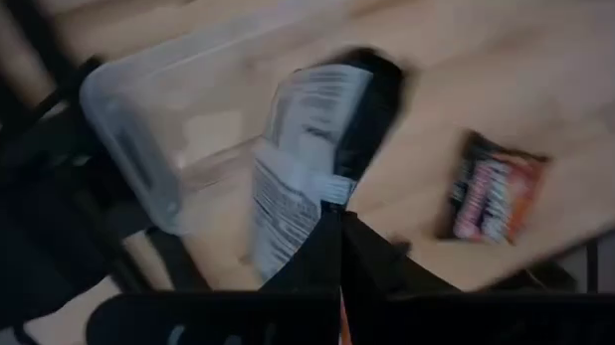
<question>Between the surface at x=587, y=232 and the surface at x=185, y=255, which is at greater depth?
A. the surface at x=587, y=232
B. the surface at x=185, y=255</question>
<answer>A</answer>
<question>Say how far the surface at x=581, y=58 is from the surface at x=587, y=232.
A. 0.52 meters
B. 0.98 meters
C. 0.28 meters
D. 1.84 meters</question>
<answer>C</answer>
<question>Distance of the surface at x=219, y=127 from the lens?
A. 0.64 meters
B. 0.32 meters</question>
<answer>B</answer>
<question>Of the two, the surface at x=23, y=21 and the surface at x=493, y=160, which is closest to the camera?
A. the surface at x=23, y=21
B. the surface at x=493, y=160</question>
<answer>A</answer>
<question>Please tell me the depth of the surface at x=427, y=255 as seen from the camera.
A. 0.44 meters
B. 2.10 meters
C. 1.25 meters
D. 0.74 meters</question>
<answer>A</answer>
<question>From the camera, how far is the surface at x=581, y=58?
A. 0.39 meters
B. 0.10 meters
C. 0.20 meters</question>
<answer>A</answer>
